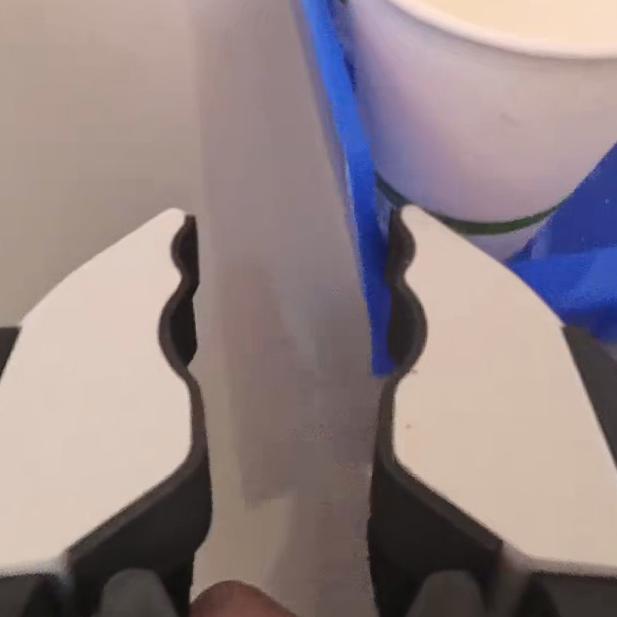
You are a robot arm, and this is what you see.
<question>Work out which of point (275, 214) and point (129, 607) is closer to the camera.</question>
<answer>point (129, 607)</answer>
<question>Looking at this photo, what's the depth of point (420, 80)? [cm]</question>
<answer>11.8</answer>
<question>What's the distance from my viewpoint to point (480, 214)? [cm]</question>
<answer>15.6</answer>
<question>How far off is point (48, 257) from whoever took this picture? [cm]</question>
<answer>21.4</answer>
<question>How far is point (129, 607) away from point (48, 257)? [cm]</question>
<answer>17.8</answer>
